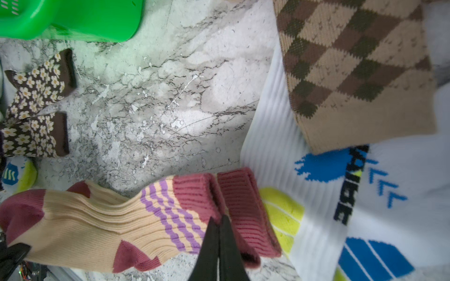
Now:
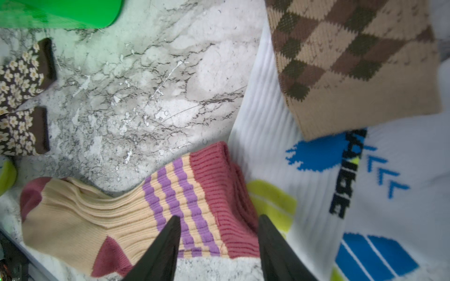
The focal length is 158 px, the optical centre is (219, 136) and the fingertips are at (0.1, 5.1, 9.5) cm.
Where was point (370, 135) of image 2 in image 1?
[372, 150]
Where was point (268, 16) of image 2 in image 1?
[280, 39]
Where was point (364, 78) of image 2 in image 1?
[367, 99]
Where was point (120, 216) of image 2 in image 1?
[130, 222]
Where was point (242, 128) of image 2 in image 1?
[255, 139]
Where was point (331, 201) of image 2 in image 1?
[335, 208]
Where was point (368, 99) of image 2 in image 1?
[370, 119]
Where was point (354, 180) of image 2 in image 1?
[356, 191]
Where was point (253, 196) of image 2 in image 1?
[265, 201]
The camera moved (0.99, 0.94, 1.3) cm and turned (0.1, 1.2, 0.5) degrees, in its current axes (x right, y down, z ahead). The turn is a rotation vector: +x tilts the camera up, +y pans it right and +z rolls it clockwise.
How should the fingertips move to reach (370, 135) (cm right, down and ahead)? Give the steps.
Same point in image 1: (372, 150)
Lens distortion: small
Without the rotation = (372, 150) rotated by (-0.1, -1.2, -0.5) degrees = (366, 149)
Parallax in y = 149 − 135 = 14 px
Pixels from centre = 149 − 136 = 13 px
Depth = (focal length × move down − pixels from centre × move ahead) / parallax = (158 × 0.94 − 13 × 1.3) / 14 = (148.52 − 16.9) / 14 = 131.62 / 14 = 9.4 cm
Right of the camera = (x − centre x) × depth / focal length = (370 − 219) × 9.4 / 158 = 9.0 cm
Down from the camera = (y − centre y) × depth / focal length = (135 − 136) × 9.4 / 158 = -0.1 cm
From the fingertips = (right, down, depth) − fingertips = (9.0, -0.1, 9.4) − (0.1, 5.1, 9.5) = (8.9, -5.2, -0.1) cm
Between the fingers? no
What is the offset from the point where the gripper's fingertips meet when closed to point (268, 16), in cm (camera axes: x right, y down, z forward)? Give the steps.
Same point in image 1: (280, 39)
Lens distortion: small
Without the rotation = (280, 39) rotated by (-0.1, -1.2, -0.5) degrees = (275, 40)
Parallax in y = 40 − 16 = 24 px
Pixels from centre = 40 − 136 = -96 px
Depth = (focal length × move down − pixels from centre × move ahead) / parallax = (158 × 0.94 − (-96) × 1.3) / 24 = (148.52 − (-124.8)) / 24 = 273.32 / 24 = 11.4 cm
Right of the camera ≈ 3.6 cm
Down from the camera ≈ -8.1 cm
From the fingertips = (right, down, depth) − fingertips = (3.6, -8.1, 11.4) − (0.1, 5.1, 9.5) = (3.5, -13.2, 1.9) cm
Between the fingers? no
